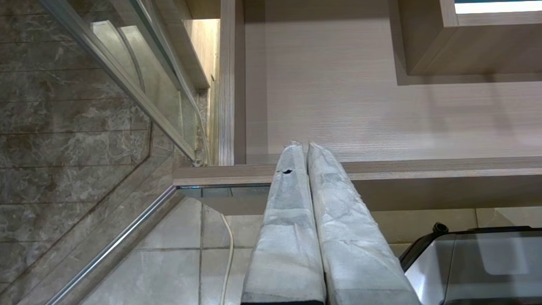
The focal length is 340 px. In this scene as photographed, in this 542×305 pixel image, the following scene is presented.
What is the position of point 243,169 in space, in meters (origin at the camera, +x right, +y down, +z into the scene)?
(-0.021, 0.013, 0.266)

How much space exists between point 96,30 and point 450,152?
0.45 m

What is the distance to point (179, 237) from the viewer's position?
63.9 cm

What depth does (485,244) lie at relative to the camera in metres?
0.43

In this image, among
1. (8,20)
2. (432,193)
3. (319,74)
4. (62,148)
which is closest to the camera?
(432,193)

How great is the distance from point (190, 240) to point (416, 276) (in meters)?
0.40

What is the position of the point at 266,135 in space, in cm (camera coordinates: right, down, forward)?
(-0.6, -2.2, 46.8)

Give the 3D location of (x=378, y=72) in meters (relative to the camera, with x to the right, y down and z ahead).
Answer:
(0.152, -0.113, 0.487)

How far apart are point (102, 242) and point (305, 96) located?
0.46 metres

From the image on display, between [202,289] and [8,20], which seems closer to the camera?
[202,289]

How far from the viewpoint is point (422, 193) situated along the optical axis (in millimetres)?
321

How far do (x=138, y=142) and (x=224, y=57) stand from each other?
0.38 m

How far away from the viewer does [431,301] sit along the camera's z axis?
41.1 centimetres

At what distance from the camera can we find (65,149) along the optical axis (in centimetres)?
67.8

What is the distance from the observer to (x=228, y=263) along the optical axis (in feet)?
2.05

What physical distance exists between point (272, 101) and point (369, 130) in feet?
0.46

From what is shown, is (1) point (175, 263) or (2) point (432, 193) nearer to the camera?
(2) point (432, 193)

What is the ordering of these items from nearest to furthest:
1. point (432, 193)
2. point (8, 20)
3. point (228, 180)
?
point (228, 180) < point (432, 193) < point (8, 20)

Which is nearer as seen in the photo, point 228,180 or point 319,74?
point 228,180

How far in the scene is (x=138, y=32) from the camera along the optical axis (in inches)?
16.31

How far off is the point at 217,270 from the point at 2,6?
2.471ft

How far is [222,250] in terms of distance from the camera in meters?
0.63

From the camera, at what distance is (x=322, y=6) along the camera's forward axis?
0.51m
